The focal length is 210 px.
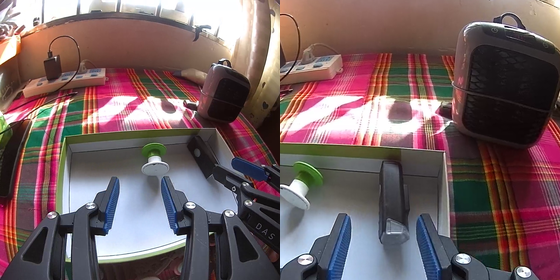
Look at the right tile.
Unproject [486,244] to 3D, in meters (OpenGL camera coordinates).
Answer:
(0.058, -0.082, -0.152)

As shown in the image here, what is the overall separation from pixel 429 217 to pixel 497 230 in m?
0.087

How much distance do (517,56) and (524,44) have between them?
1.5 cm

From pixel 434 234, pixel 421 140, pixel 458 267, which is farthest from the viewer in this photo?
pixel 421 140

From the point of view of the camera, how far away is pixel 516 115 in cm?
20.1

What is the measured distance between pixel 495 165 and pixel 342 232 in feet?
0.569

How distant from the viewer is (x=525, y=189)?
19.7 centimetres

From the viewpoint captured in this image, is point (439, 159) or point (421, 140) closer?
point (439, 159)

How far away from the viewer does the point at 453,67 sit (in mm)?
413

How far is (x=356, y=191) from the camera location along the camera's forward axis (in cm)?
17.8

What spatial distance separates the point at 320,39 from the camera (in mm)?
446

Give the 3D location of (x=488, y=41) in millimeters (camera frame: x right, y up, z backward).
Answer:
(65, 90, -169)

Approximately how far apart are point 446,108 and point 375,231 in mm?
185

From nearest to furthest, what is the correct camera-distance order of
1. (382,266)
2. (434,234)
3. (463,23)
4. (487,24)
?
(434,234), (382,266), (487,24), (463,23)

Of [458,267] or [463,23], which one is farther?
[463,23]

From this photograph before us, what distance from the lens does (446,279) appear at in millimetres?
68

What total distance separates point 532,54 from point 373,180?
0.194 m

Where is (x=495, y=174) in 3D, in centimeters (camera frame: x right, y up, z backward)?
(7.9, -3.3, -20.7)

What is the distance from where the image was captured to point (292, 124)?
24.8 centimetres

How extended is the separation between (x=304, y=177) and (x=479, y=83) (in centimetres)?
18.5

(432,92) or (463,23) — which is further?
(463,23)

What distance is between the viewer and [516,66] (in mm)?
174

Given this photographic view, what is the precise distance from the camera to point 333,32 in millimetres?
439
